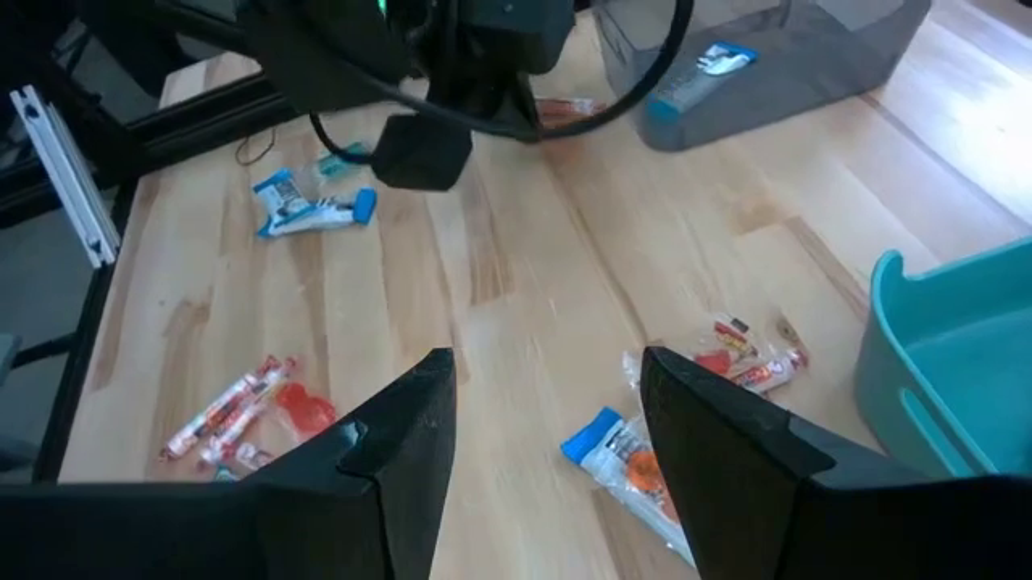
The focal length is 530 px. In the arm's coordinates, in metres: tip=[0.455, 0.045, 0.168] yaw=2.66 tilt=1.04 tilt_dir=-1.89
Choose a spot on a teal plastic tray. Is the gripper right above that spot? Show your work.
Teal plastic tray: pixel (944, 364)
Spot straight below the gripper: (635, 544)
Error right in the picture: about 0.153 m
Error up in the picture: about 0.068 m
Picture right, in the arm's axes = (cos(yaw), sin(yaw)) = (cos(2.66), sin(2.66)) = (-0.886, 0.463)
Picture up, in the arm's axes = (-sin(yaw), cos(yaw)) = (-0.463, -0.886)
Move = error right * picture right + error up * picture up = 0.153 * (-0.886, 0.463) + 0.068 * (-0.463, -0.886) = (-0.167, 0.011) m
Goal = tip + move = (0.455, 0.045) + (-0.167, 0.011) = (0.288, 0.056) m
Distance to move = sqrt((-0.167)^2 + 0.011^2) = 0.167 m
Lined up (within 0.02 m)? 0.167 >= 0.02, so no
